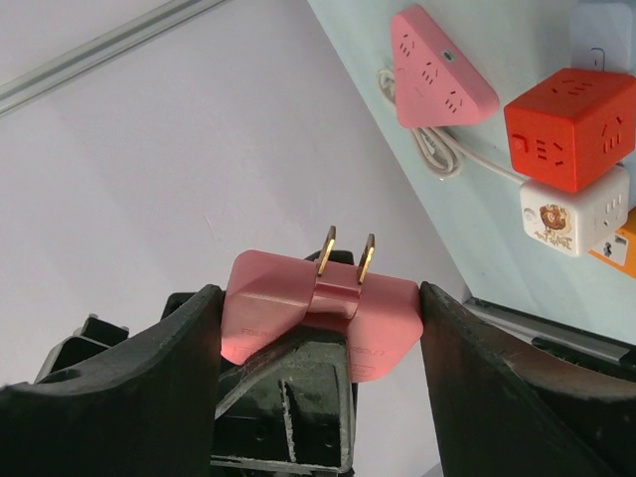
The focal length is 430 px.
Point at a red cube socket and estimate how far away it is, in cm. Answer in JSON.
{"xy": [570, 119], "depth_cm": 26.6}
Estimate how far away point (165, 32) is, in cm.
72.7
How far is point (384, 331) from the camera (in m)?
0.14
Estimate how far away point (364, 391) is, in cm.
82.9
